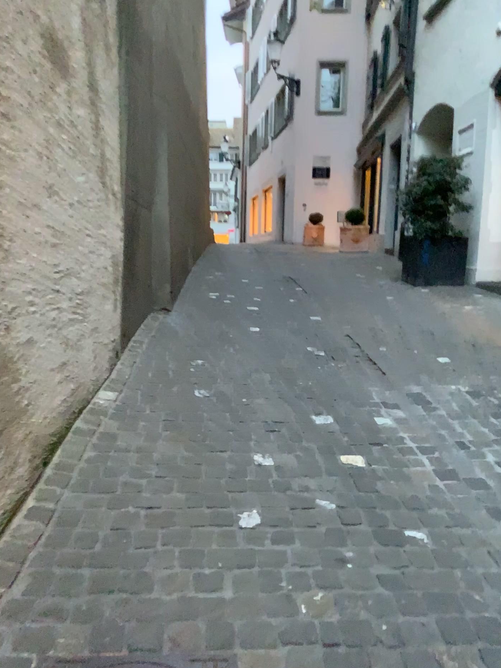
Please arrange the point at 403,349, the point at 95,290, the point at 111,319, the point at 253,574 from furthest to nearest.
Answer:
the point at 403,349 > the point at 111,319 > the point at 95,290 > the point at 253,574

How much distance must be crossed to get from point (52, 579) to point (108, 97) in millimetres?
2705

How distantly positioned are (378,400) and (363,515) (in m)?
1.21

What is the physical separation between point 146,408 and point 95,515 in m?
0.95

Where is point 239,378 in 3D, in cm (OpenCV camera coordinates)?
(-7, 28, 345)

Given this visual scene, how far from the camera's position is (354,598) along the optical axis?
1689mm

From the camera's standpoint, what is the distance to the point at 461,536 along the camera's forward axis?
79.2 inches

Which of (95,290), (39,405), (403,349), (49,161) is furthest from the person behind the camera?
(403,349)

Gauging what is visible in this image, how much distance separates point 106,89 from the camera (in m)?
3.27

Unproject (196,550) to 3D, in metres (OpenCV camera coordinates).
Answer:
(-0.18, 0.72, 1.87)

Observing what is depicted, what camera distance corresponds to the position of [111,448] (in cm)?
249

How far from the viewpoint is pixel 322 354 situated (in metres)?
4.04

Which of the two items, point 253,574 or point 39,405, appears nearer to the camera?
point 253,574

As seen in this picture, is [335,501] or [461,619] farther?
[335,501]

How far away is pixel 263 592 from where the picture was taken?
1696 mm

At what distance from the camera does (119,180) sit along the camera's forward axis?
3.66 meters

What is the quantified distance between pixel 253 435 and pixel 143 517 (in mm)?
816

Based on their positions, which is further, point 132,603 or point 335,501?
point 335,501

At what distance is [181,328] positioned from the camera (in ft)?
15.0

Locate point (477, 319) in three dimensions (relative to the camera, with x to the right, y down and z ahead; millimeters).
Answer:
(2029, -125, 4985)

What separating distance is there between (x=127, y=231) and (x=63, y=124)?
151 cm

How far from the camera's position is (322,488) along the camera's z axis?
7.52 feet

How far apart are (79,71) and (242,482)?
2145 millimetres
